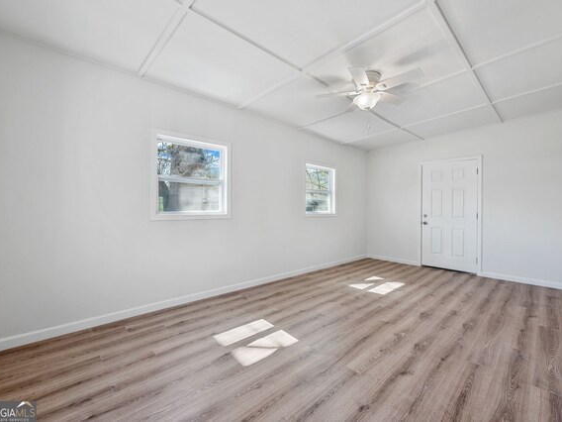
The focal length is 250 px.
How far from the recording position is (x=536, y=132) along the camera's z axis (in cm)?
392

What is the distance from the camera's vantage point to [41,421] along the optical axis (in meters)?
1.53

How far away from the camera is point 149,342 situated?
7.91 feet

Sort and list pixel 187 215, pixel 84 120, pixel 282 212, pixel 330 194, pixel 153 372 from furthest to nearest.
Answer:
pixel 330 194 > pixel 282 212 > pixel 187 215 > pixel 84 120 > pixel 153 372

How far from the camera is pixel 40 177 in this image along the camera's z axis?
245cm

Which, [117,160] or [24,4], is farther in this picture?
[117,160]

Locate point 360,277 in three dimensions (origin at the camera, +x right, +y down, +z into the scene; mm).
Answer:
(1438, 1198, 4473)

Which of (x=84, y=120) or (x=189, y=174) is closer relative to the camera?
(x=84, y=120)

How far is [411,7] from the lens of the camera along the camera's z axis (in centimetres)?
188

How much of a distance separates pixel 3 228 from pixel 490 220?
6542 mm

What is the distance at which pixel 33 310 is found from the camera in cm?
242

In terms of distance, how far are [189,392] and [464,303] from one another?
3390 mm

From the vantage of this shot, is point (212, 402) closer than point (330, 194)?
Yes

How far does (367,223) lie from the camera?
6286 mm

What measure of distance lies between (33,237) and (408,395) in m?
3.38

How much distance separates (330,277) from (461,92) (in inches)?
132

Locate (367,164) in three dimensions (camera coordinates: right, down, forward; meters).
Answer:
(2.20, -1.16, 6.29)

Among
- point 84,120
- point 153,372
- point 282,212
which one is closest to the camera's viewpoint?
point 153,372

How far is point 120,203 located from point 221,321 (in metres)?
1.72

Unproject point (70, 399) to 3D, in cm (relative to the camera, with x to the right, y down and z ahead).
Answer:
(-137, 123, 170)

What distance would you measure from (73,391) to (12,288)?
1.25 metres

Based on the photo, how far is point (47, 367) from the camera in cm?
206

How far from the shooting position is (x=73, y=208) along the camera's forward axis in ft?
8.54
